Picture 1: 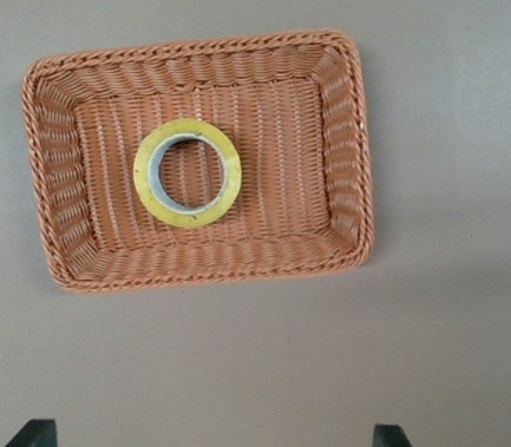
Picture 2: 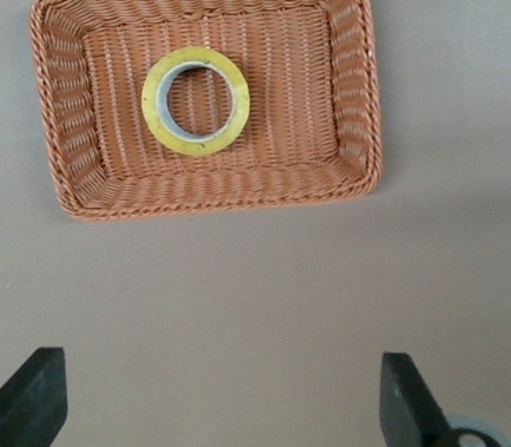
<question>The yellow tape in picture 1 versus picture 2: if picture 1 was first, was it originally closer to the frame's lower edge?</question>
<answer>yes</answer>
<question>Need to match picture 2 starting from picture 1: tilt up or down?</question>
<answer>down</answer>
